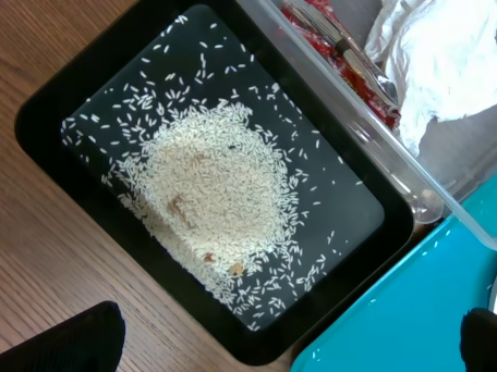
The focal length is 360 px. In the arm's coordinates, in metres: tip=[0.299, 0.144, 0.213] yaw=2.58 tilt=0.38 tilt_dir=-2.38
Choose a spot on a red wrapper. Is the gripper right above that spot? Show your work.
Red wrapper: at (339, 54)
Where the gripper would land: (268, 214)
Error right in the picture ≈ 0.050 m
Error up in the picture ≈ 0.125 m
Picture right, in the arm's axes = (cos(yaw), sin(yaw)) = (cos(2.58), sin(2.58)) = (-0.846, 0.533)
Picture up, in the arm's axes = (-sin(yaw), cos(yaw)) = (-0.533, -0.846)
Move = error right × picture right + error up × picture up = 0.050 × (-0.846, 0.533) + 0.125 × (-0.533, -0.846) = (-0.109, -0.079) m
Goal = tip + move = (0.299, 0.144) + (-0.109, -0.079) = (0.190, 0.065) m
Distance to move = √((-0.109)² + (-0.079)²) = 0.135 m
Lined up (within 0.02 m)? 0.135 ≥ 0.02, so no
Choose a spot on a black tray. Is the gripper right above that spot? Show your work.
Black tray: at (53, 98)
Where the gripper would land: (268, 214)
Error right in the picture ≈ -0.164 m
Error up in the picture ≈ 0.092 m
Picture right, in the arm's axes = (cos(yaw), sin(yaw)) = (cos(2.58), sin(2.58)) = (-0.846, 0.533)
Picture up, in the arm's axes = (-sin(yaw), cos(yaw)) = (-0.533, -0.846)
Move = error right × picture right + error up × picture up = -0.164 × (-0.846, 0.533) + 0.092 × (-0.533, -0.846) = (0.090, -0.165) m
Goal = tip + move = (0.299, 0.144) + (0.090, -0.165) = (0.389, -0.021) m
Distance to move = √(0.090² + (-0.165)²) = 0.188 m
Lined up (within 0.02 m)? 0.188 ≥ 0.02, so no
